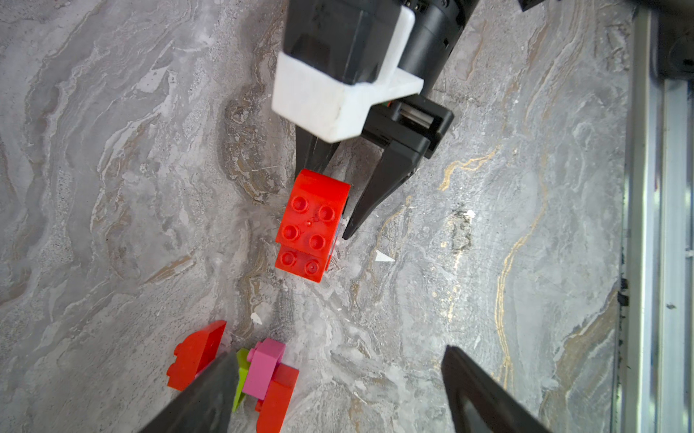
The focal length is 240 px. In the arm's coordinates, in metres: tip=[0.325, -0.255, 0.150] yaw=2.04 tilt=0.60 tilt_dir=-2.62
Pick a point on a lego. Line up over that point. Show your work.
Lego: pixel (196, 352)
Where the gripper would land: (346, 299)
Gap right in the picture ≈ -0.122 m
Gap up in the picture ≈ -0.035 m
Picture right, in the arm's axes = (cos(yaw), sin(yaw)) = (cos(2.04), sin(2.04)) = (-0.452, 0.892)
Picture up, in the arm's axes = (-sin(yaw), cos(yaw)) = (-0.892, -0.452)
Move = gap right · picture right + gap up · picture up = -0.122 · (-0.452, 0.892) + (-0.035) · (-0.892, -0.452) = (0.086, -0.093) m
Target = tip + move = (0.325, -0.255) + (0.086, -0.093) = (0.411, -0.348) m
Length of the move = √(0.086² + (-0.093)²) = 0.127 m
Lined up before the move (within 0.02 m)? 0.127 ≥ 0.02, so no
